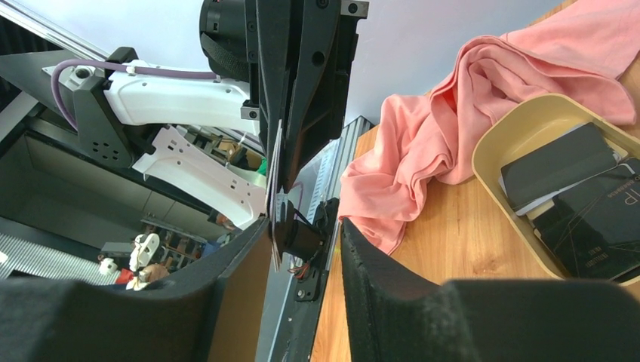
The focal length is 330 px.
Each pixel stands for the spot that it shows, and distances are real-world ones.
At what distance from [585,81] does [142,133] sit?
487 millimetres

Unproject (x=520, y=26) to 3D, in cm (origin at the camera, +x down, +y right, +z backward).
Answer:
(-22.5, 30.0, -47.5)

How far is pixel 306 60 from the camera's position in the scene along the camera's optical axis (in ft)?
0.608

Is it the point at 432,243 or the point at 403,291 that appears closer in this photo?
the point at 403,291

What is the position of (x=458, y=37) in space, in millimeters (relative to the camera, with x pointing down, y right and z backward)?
(-230, 229, -522)

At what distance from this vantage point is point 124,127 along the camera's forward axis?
1.275ft

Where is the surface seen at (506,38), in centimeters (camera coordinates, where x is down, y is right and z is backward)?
(-17.9, 24.1, -41.1)

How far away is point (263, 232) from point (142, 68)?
329 millimetres

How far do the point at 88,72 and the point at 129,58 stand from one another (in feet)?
0.152

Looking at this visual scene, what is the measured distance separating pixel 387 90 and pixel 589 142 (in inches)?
16.42

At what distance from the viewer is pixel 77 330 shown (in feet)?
0.113

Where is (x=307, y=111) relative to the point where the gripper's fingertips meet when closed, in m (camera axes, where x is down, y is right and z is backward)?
(-0.062, 0.000, -0.056)

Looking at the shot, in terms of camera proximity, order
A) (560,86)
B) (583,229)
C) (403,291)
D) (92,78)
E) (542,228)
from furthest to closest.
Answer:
(92,78) > (560,86) > (542,228) > (583,229) > (403,291)

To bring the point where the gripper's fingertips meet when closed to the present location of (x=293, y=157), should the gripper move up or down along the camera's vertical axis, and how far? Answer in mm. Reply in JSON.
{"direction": "up", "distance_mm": 31}

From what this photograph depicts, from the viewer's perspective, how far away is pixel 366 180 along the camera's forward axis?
446 mm

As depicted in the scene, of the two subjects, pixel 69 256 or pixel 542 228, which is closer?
pixel 542 228

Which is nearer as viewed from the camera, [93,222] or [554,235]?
[554,235]

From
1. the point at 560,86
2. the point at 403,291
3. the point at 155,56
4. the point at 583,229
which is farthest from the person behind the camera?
the point at 155,56

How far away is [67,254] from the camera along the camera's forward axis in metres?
3.518

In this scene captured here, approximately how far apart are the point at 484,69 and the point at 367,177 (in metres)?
0.192

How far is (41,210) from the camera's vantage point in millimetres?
3598

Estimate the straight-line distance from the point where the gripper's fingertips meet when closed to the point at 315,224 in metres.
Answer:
0.510

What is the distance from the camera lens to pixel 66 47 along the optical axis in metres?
0.733

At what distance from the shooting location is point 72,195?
12.505 ft

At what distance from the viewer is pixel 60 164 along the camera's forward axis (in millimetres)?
3859

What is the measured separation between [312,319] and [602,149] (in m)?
0.435

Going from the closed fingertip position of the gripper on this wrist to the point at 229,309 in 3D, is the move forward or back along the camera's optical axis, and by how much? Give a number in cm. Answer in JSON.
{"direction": "back", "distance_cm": 7.1}
